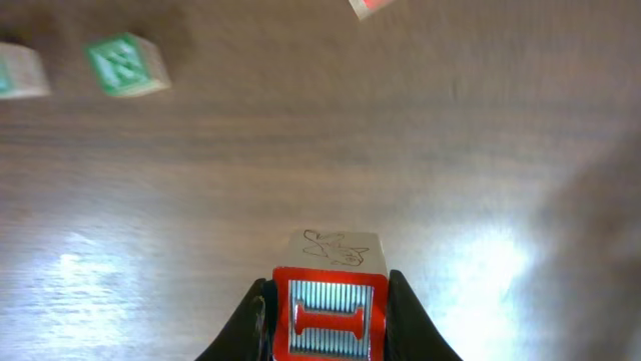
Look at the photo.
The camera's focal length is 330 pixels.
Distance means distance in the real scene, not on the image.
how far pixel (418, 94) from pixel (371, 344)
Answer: 204 mm
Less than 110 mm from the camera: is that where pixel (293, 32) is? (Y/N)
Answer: N
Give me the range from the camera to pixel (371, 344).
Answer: 85 mm
